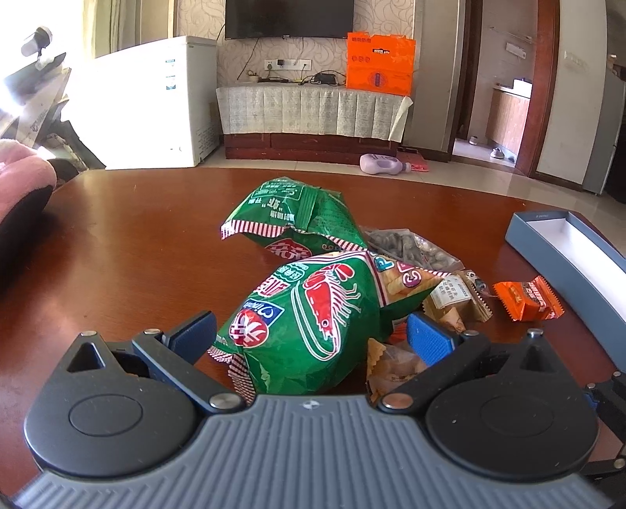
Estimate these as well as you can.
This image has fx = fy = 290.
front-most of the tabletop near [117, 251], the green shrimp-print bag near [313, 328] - The green shrimp-print bag.
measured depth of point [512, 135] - 2.6 meters.
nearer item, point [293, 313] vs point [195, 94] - Point [293, 313].
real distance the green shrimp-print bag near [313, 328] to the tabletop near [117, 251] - 0.3 meters.
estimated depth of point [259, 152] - 1.9 meters.
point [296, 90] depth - 1.6 meters.
